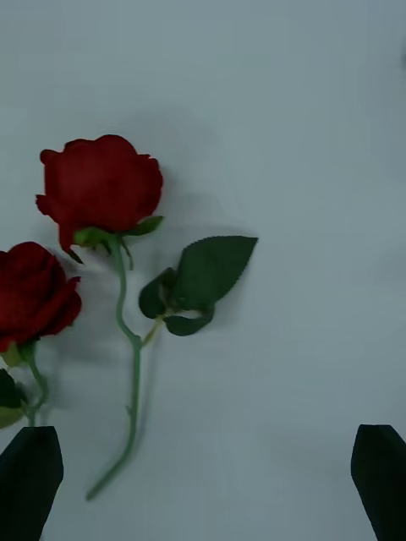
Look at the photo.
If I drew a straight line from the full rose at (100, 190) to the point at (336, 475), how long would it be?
257 millimeters

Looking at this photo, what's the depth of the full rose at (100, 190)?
203 millimeters

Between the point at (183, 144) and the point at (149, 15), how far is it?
101 millimeters

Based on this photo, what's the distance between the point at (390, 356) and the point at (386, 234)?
82 millimeters

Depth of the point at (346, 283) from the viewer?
226 millimeters

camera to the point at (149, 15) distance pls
246 millimeters

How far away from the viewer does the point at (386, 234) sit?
217 millimeters

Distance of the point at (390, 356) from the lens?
223 millimeters

